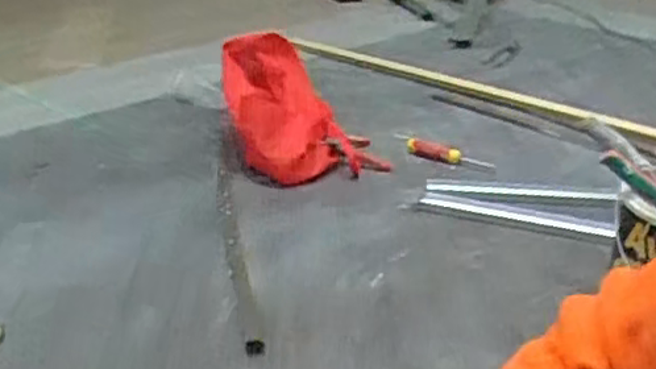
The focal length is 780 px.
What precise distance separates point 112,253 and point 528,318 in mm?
586

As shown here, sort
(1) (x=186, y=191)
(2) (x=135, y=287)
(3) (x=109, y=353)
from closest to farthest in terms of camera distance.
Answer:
(3) (x=109, y=353) < (2) (x=135, y=287) < (1) (x=186, y=191)

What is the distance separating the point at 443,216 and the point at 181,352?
51.5cm

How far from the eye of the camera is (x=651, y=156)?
5.043ft

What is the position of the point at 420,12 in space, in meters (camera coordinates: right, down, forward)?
(0.296, -0.547, 2.536)

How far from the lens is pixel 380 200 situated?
1335mm

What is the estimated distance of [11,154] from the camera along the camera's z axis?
4.503ft

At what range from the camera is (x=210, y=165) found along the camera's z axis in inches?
54.75

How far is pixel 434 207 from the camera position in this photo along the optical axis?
1.282 m

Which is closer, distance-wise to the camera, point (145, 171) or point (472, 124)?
point (145, 171)

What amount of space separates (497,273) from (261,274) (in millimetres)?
344

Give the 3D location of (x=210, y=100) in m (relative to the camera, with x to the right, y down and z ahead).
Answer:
(-0.278, -0.196, 1.847)

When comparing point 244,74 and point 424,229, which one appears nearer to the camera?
point 424,229

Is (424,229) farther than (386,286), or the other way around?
(424,229)

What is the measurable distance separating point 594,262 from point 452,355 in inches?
13.91

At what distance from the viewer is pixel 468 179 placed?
142.3 cm

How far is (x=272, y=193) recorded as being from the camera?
4.343 ft

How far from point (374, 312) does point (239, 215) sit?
0.304 metres

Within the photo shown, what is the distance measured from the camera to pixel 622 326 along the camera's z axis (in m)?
0.342

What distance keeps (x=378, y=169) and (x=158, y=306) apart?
0.600 m

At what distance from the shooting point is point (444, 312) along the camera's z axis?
1.069m

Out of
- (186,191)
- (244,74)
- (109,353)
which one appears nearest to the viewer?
(109,353)

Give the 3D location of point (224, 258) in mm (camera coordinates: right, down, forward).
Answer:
(-151, 109, 1133)
